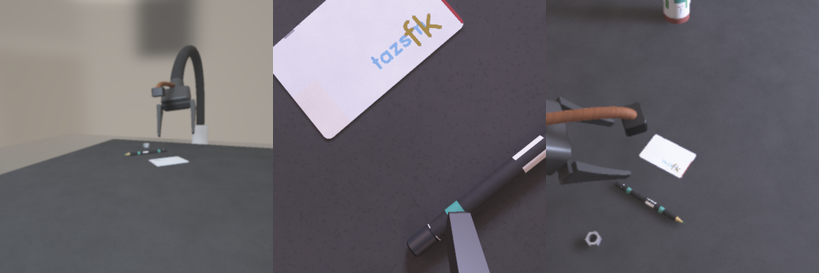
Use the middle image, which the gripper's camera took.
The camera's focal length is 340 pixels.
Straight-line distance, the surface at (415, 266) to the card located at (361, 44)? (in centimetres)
About 10.8 centimetres.
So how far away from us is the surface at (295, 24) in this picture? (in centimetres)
Approximately 16.7 centimetres.
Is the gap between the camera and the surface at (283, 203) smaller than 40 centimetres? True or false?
true
